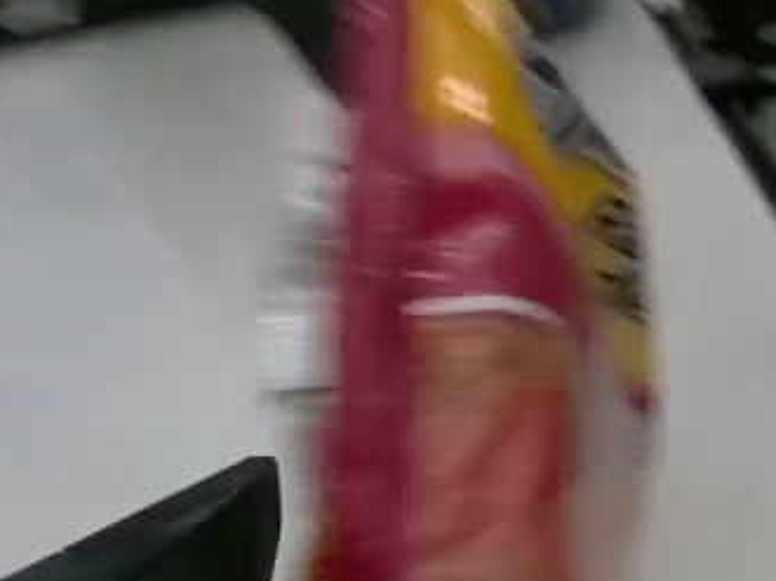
The packet at (471, 431) sits 8.3cm from the camera.
Depth aside, aligning with the packet at (471, 431) needs a move of 1.2cm to the left and 2.1cm up.
